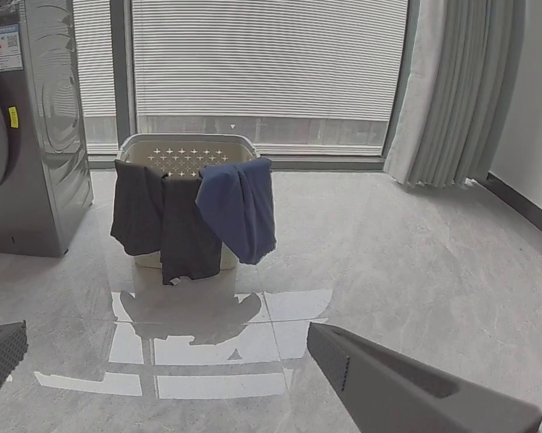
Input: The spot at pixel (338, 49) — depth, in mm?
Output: 1461 mm or so.
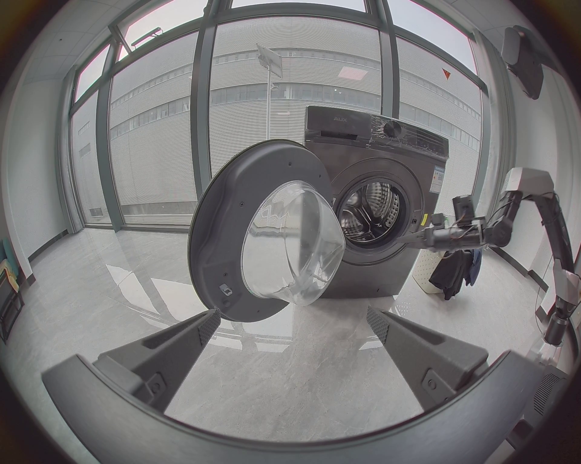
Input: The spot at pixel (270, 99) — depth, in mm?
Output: 966 mm or so.
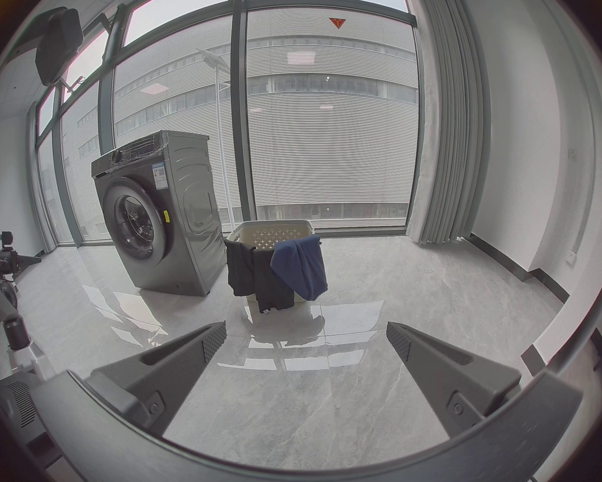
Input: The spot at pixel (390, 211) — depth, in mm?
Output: 1506 mm or so.
